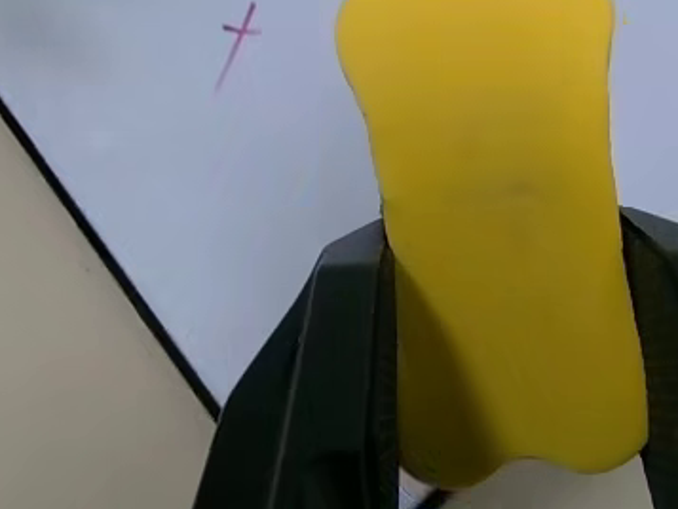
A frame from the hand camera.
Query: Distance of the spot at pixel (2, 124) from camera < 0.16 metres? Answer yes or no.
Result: No.
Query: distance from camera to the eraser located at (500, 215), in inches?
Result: 3.3 inches.
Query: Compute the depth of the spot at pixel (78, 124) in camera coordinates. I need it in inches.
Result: 11.2 inches.
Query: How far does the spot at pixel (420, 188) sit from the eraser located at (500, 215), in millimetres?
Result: 10 millimetres.
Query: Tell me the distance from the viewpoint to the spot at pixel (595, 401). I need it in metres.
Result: 0.082 metres.
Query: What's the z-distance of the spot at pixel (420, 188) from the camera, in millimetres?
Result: 87 millimetres.
